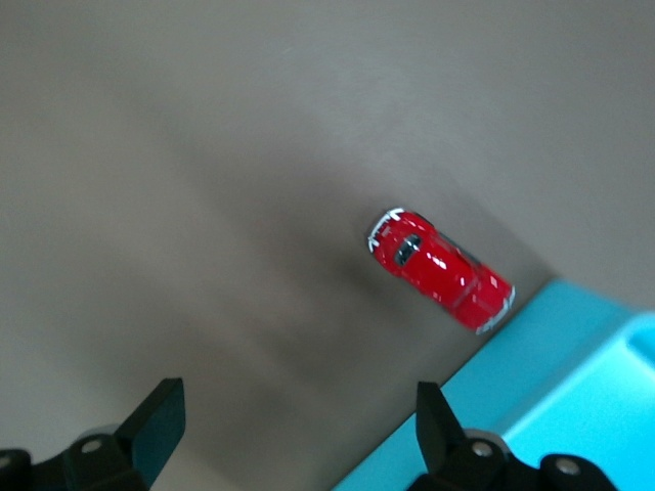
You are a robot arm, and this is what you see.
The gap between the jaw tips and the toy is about 0.142 metres.
